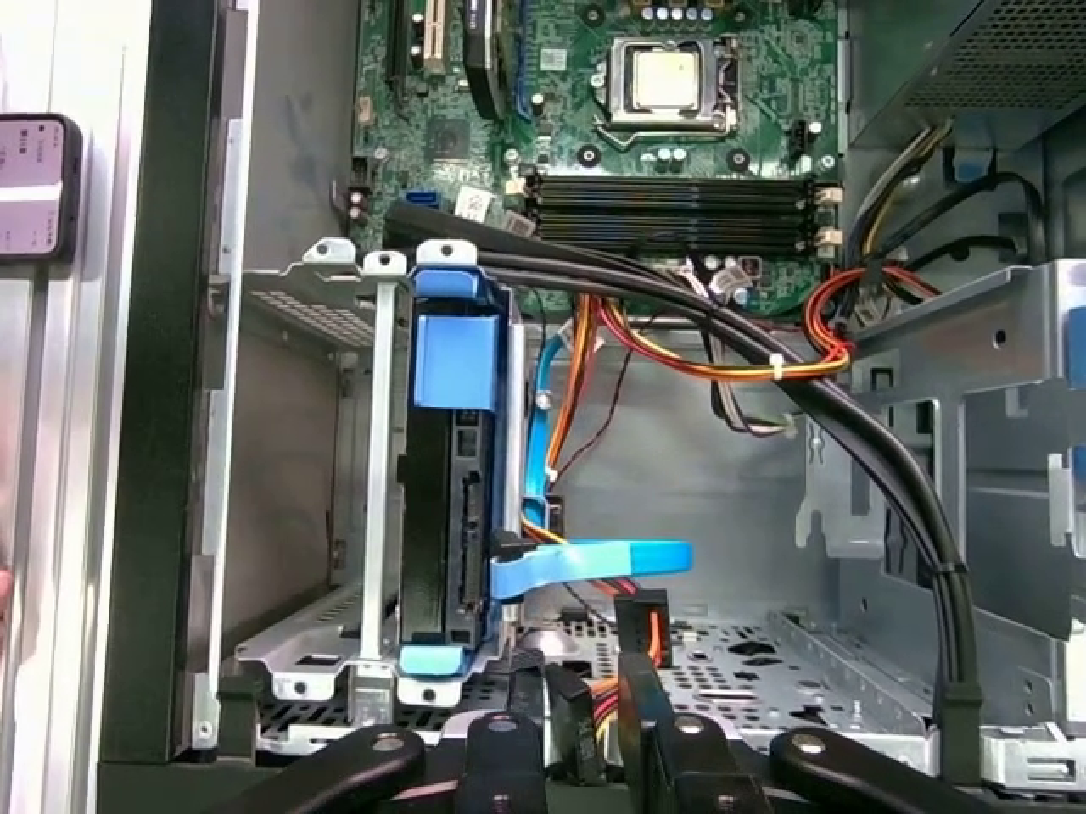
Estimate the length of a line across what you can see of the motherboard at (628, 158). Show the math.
Real size ~ 23.9 cm
Endpoints: (353, 158), (837, 158)
Size in the image = 837 - 353 = 484 px
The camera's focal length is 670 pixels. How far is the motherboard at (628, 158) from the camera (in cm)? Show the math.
Depth = focal length * real size / size in the image = 670 * 23.9 / 484 = 33.1 cm
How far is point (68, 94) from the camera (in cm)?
36.5
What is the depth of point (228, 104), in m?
0.185
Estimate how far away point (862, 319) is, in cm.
32.2
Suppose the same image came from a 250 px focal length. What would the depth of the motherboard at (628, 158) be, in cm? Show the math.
Depth = focal length * real size / size in the image = 250 * 23.9 / 484 = 12.3 cm
